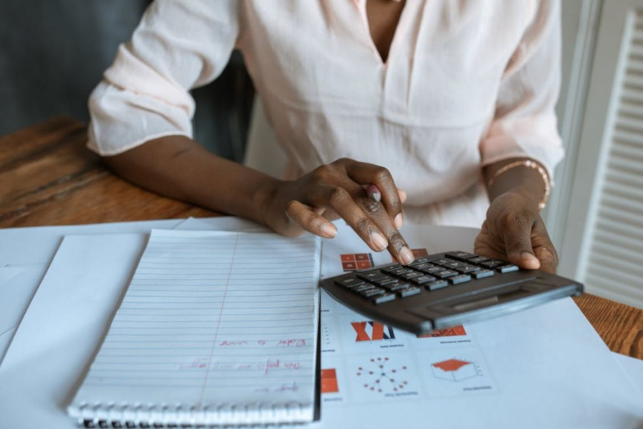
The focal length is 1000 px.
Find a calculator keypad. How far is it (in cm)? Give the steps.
Location: (422, 276)
Edge pixels: (336, 283), (516, 266)
Apparent span = sqrt((516 - 336)**2 + (283 - 266)**2) = 181 px
Real span ~ 12.3 cm
Distance from the camera = focal length * real span / apparent span = 1000 * 12.3 / 181 = 68.0 cm
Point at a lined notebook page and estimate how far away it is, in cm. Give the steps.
Location: (212, 329)
Edge pixels: (68, 408), (317, 279)
Apparent span = sqrt((317 - 68)**2 + (408 - 279)**2) = 280 px
Real span ~ 18.6 cm
Distance from the camera = focal length * real span / apparent span = 1000 * 18.6 / 280 = 66.4 cm
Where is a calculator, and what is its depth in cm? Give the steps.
Location: (445, 289)
Edge pixels: (329, 294), (582, 285)
Apparent span = sqrt((582 - 329)**2 + (294 - 285)**2) = 253 px
Real span ~ 16.6 cm
Distance from the camera = focal length * real span / apparent span = 1000 * 16.6 / 253 = 65.6 cm
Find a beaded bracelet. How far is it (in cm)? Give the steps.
Location: (529, 166)
Edge pixels: (499, 168), (551, 186)
Apparent span = sqrt((551 - 499)**2 + (186 - 168)**2) = 55 px
Real span ~ 5.3 cm
Distance from the camera = focal length * real span / apparent span = 1000 * 5.3 / 55 = 96.4 cm
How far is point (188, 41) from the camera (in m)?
0.935
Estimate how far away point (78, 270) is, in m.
0.746
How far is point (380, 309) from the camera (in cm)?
63.7
